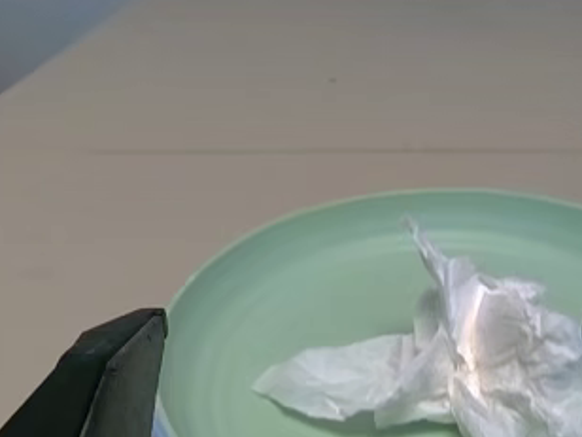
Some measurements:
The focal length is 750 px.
Prompt: From where the camera is, is the point at (x=537, y=6) the more distant one compared to the point at (x=33, y=97)?
Response: yes

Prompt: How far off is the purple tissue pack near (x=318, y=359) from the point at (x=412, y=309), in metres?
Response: I don't see the purple tissue pack anywhere in the frame.

Prompt: Need the camera-distance difference: the point at (x=303, y=38) minus the point at (x=577, y=131). I need it in metres.
Response: 0.265 metres

